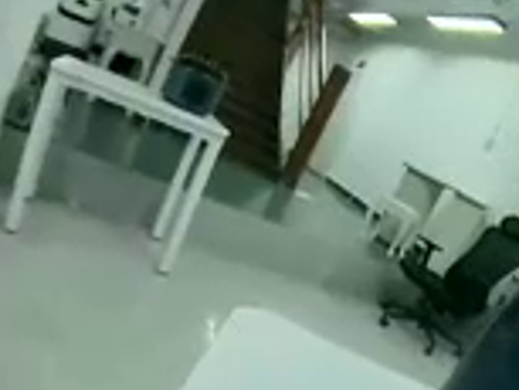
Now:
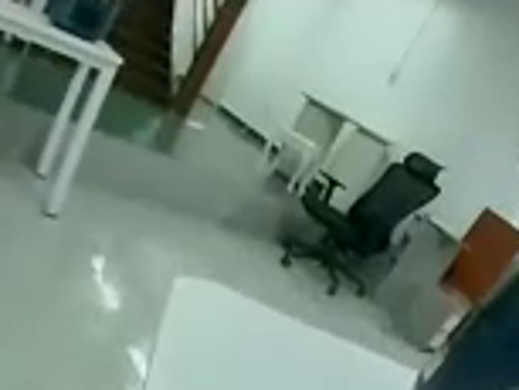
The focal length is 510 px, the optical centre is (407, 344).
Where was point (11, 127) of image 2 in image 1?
[132, 195]
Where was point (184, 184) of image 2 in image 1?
[288, 248]
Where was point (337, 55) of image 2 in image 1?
[436, 126]
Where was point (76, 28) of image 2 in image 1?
[186, 103]
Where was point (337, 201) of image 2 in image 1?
[435, 264]
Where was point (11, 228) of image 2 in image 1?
[124, 283]
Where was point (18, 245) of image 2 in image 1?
[130, 298]
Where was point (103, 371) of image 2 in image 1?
out of view
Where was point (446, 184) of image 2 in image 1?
out of view
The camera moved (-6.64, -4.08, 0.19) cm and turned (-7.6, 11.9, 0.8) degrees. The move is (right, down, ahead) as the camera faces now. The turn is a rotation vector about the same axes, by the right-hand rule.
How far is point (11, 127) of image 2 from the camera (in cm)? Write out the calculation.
Same point in image 1: (132, 195)
Lens distortion: too large to triangulate
Depth by eye: about 211.1 cm
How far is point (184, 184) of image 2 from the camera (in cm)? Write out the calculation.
Same point in image 1: (288, 248)
Lens distortion: too large to triangulate
Depth by eye: about 295.4 cm
